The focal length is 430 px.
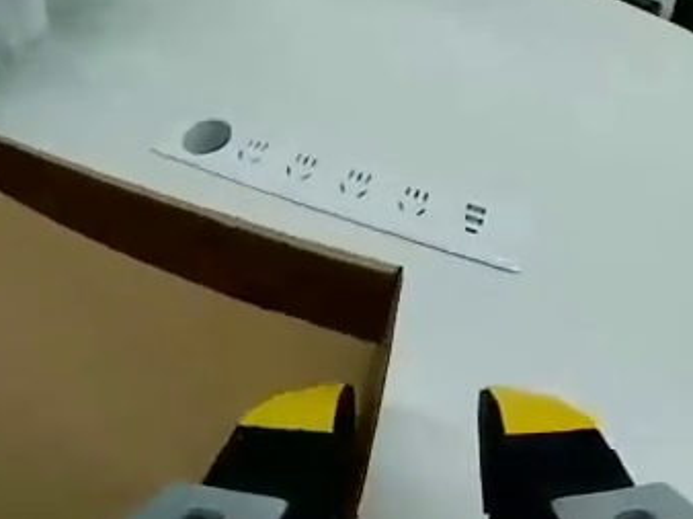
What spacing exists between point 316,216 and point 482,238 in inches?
4.34

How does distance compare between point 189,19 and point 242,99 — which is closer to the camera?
point 242,99

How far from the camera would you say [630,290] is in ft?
0.820

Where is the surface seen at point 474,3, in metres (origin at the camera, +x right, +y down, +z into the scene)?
(0.161, -0.329, 0.468)

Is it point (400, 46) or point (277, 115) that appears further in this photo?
point (400, 46)

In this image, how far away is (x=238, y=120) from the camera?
33.4cm

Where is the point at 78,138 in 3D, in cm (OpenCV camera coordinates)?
(-24.5, -9.6, 32.4)

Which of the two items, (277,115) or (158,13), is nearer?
(277,115)

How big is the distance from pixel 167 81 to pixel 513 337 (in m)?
0.369

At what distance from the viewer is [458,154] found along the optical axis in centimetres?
31.5

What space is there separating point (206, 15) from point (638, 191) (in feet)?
1.639

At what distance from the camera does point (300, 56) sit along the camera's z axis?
1.261ft

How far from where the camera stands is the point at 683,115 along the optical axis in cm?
36.0

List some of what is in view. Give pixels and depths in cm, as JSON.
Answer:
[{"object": "recessed white socket strip", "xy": [345, 187], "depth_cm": 29.6}, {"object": "white counter", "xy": [614, 208], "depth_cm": 28.8}]

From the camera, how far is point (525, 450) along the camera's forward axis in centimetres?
7.7

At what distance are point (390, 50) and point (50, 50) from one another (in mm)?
442

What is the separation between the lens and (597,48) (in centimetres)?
42.5

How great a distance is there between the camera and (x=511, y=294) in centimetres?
25.2
